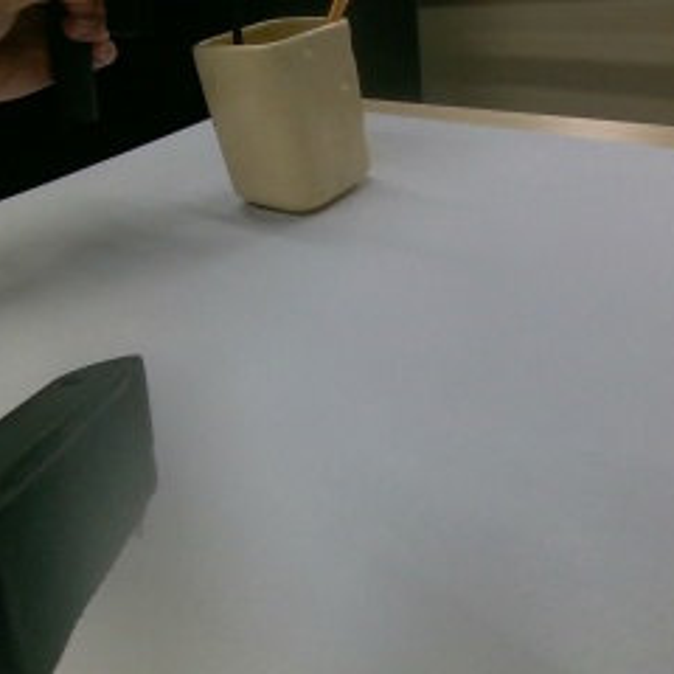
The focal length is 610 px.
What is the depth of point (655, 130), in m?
0.508
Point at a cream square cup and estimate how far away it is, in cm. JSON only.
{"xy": [279, 85], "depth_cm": 36.3}
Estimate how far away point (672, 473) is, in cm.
20.1
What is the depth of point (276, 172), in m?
0.400
